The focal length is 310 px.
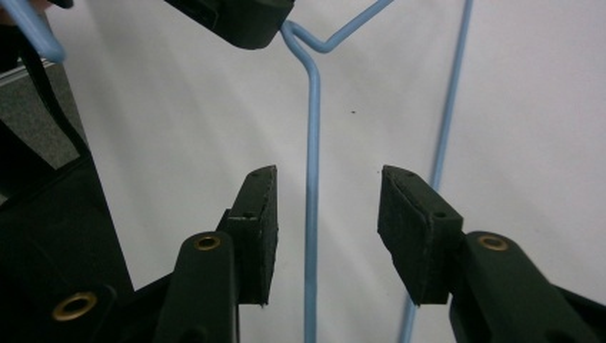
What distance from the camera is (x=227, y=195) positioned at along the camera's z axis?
0.175m

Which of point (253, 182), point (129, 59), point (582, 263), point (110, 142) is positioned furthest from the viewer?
point (129, 59)

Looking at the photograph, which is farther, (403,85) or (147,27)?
(147,27)

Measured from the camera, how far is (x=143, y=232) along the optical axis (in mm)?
167

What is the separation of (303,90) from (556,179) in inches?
6.06

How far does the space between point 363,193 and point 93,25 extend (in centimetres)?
23.5

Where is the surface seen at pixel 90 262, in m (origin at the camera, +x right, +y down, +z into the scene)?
(-0.175, 0.075, 0.255)

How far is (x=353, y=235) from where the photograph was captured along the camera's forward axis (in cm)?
16.3

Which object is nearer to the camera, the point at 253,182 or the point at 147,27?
the point at 253,182

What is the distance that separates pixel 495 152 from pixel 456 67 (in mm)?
63

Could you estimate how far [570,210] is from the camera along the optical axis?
163 mm

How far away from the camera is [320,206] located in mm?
170

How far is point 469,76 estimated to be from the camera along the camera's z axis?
7.89 inches

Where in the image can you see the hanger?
(312,177)

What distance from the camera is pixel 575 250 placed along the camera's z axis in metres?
0.155

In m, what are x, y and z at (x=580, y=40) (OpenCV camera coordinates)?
(0.187, -0.088, 0.208)

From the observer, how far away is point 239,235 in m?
0.072

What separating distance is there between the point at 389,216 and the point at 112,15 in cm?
25.9
